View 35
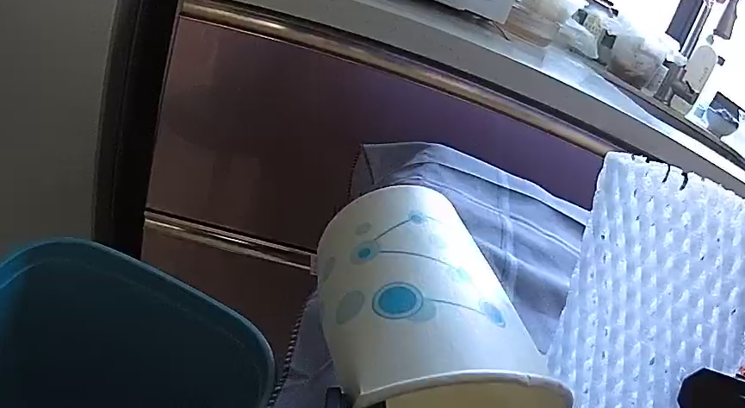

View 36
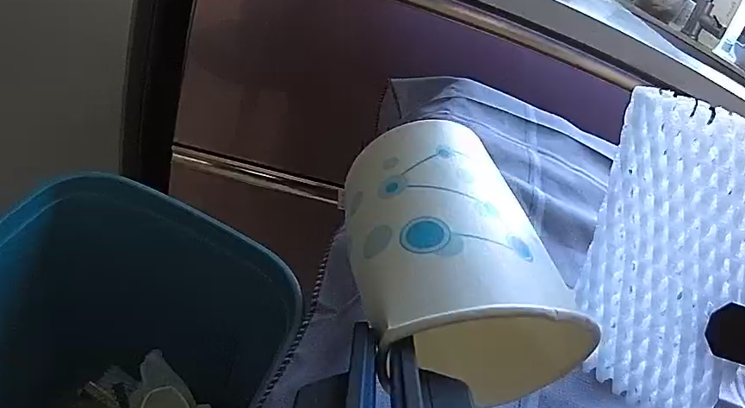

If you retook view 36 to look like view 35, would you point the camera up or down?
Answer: Up.
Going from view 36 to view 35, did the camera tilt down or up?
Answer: Up.
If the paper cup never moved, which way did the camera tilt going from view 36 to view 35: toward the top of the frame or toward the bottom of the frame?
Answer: Toward the top of the frame.
